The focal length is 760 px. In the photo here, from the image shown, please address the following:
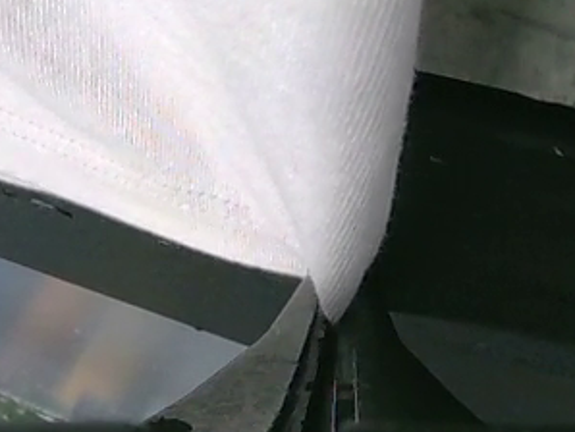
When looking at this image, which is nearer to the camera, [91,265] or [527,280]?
[527,280]

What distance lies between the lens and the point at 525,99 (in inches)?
3.54

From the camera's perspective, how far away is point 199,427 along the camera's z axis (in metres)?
0.077

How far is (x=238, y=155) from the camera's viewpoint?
115 millimetres

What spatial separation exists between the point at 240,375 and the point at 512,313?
0.195ft

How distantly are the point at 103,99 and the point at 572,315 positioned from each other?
84mm

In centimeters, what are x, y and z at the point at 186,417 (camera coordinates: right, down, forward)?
(-1.0, 2.1, 8.1)

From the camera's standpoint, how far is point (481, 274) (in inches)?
4.99

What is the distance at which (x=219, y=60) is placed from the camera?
0.321 feet

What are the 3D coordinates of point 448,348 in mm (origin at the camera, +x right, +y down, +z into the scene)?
(34, 28, 157)

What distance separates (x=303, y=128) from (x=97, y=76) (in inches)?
1.47

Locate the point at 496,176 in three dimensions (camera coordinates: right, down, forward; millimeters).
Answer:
(29, -5, 103)

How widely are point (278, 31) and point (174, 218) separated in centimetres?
6.9

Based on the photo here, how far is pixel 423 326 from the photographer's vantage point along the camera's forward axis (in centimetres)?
15.3

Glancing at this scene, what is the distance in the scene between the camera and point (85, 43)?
11.1 cm

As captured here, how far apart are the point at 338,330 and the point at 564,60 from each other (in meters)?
0.052

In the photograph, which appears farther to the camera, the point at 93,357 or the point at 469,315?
the point at 93,357

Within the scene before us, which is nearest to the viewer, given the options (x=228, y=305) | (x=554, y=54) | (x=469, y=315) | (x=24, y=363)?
(x=554, y=54)

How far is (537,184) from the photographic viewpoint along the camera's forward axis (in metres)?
0.101

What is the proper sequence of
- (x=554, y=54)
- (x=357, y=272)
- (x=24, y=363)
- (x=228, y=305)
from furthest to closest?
(x=24, y=363), (x=228, y=305), (x=357, y=272), (x=554, y=54)

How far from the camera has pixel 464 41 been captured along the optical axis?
86mm

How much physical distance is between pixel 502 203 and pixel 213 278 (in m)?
0.094

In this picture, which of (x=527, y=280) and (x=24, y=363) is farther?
(x=24, y=363)
